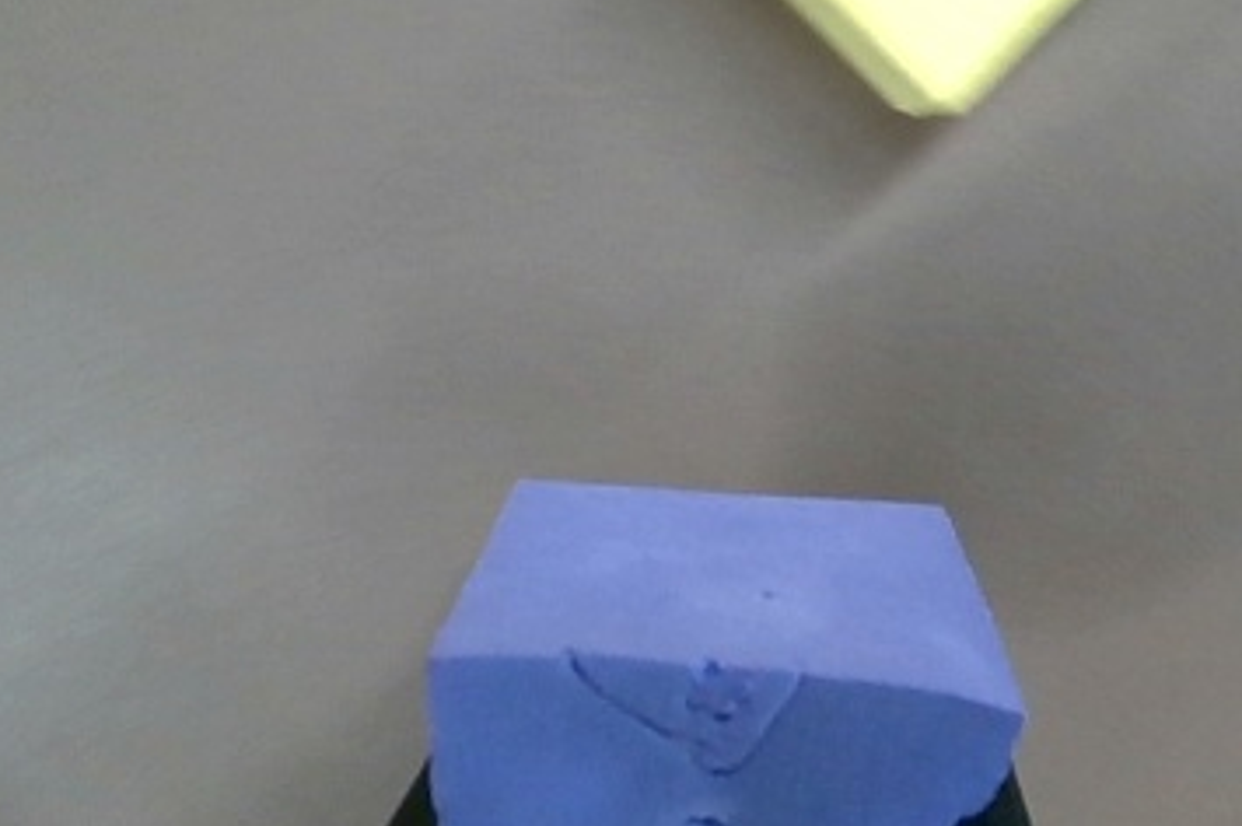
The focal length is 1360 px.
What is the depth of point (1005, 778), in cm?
14.2
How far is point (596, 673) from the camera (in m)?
0.133
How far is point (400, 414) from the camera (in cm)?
25.0
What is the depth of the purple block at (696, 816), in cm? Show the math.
True size: about 5.2 cm
Opposite edges: (441, 815), (962, 818)
Apparent size = sqrt((962 - 441)^2 + (818 - 815)^2) = 521 px
Depth = focal length * true size / apparent size = 1360 * 5.2 / 521 = 13.6 cm
